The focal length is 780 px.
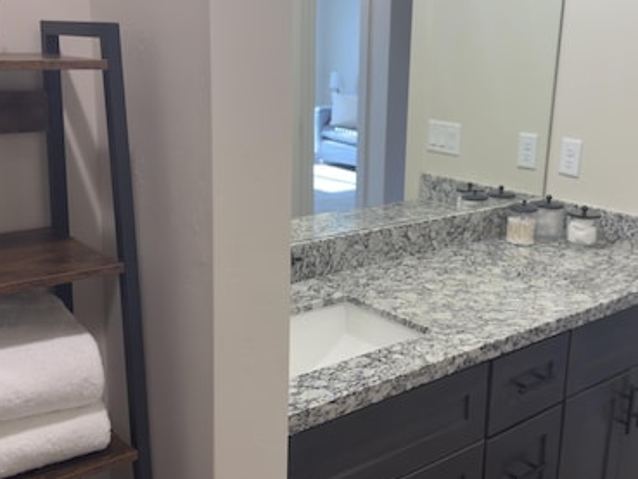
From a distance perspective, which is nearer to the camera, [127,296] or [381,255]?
[127,296]

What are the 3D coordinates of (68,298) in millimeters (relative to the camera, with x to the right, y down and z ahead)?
(-422, 98, 1345)

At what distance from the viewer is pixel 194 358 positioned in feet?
3.80

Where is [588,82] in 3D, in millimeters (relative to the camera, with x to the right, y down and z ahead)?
(833, -486, 2370)

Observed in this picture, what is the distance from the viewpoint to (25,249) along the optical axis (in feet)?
3.94

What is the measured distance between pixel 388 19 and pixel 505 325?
0.93 m

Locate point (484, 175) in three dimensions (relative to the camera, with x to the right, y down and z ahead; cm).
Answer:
(54, -21, 250)

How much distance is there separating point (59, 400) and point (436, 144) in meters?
1.56

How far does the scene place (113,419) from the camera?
1422mm

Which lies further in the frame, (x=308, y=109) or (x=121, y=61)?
(x=308, y=109)

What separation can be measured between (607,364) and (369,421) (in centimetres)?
85

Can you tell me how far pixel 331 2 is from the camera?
76.0 inches

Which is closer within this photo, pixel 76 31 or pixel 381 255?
pixel 76 31

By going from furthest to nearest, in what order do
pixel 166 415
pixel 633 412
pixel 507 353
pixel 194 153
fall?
1. pixel 633 412
2. pixel 507 353
3. pixel 166 415
4. pixel 194 153

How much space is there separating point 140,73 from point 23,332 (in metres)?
0.41

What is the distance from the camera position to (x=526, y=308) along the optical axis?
1.81 m

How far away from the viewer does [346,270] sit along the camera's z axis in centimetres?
206

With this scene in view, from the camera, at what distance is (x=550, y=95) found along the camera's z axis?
2.46 meters

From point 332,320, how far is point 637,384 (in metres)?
0.89

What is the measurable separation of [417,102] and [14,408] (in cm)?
156

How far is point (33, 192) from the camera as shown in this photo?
4.31 feet

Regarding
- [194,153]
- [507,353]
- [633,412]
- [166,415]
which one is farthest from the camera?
[633,412]

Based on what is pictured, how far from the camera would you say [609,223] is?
7.82 ft
